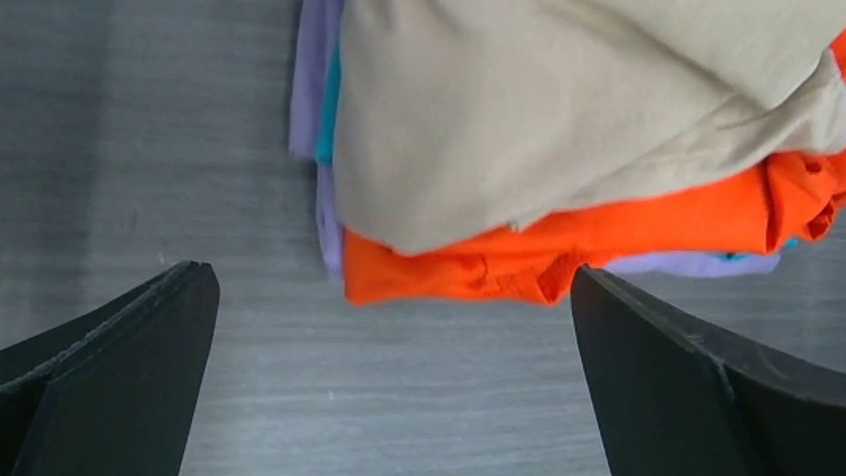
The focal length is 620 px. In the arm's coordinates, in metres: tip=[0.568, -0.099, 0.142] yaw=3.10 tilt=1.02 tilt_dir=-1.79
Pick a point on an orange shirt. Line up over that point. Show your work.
Orange shirt: pixel (790, 197)
Spot straight below the gripper: (328, 280)
Error right in the picture ≈ 0.192 m
Error up in the picture ≈ 0.035 m
Picture right, in the arm's axes = (cos(yaw), sin(yaw)) = (cos(3.10), sin(3.10)) = (-0.999, 0.042)
Picture up, in the arm's axes = (-sin(yaw), cos(yaw)) = (-0.042, -0.999)
Move = error right × picture right + error up × picture up = 0.192 × (-0.999, 0.042) + 0.035 × (-0.042, -0.999) = (-0.193, -0.027) m
Target = tip + move = (0.568, -0.099) + (-0.193, -0.027) = (0.375, -0.126) m
Distance to move = √((-0.193)² + (-0.027)²) = 0.195 m
Lined up already (within 0.02 m)? 0.195 ≥ 0.02, so no
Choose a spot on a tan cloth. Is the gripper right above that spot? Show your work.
Tan cloth: pixel (593, 16)
Spot straight below the gripper: (328, 280)
Error right in the picture ≈ 0.079 m
Error up in the picture ≈ 0.091 m
Picture right, in the arm's axes = (cos(yaw), sin(yaw)) = (cos(3.10), sin(3.10)) = (-0.999, 0.042)
Picture up, in the arm's axes = (-sin(yaw), cos(yaw)) = (-0.042, -0.999)
Move = error right × picture right + error up × picture up = 0.079 × (-0.999, 0.042) + 0.091 × (-0.042, -0.999) = (-0.083, -0.088) m
Target = tip + move = (0.568, -0.099) + (-0.083, -0.088) = (0.485, -0.187) m
Distance to move = √((-0.083)² + (-0.088)²) = 0.121 m
Lined up (within 0.02 m)? 0.121 ≥ 0.02, so no
